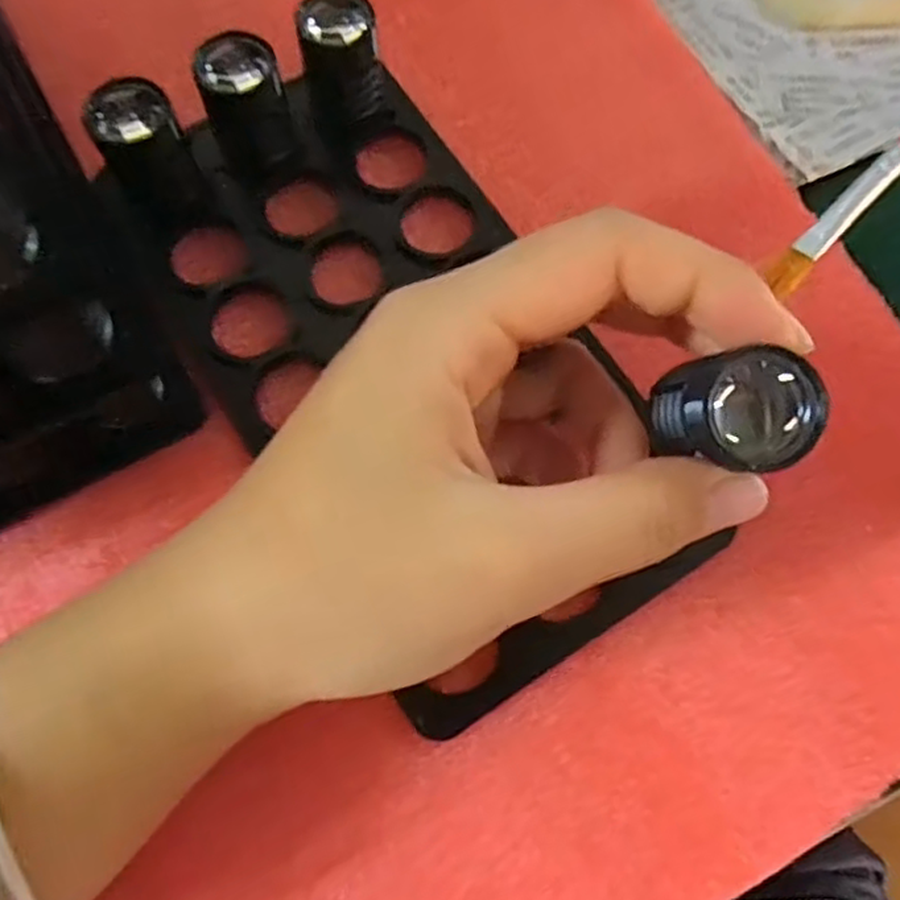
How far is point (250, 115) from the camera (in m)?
0.206
